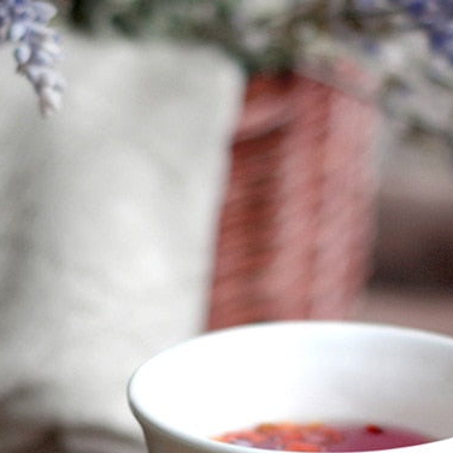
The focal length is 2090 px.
how far away is the wicker basket from the camera in this shot
(A) 737 mm
(B) 1130 mm
(A)
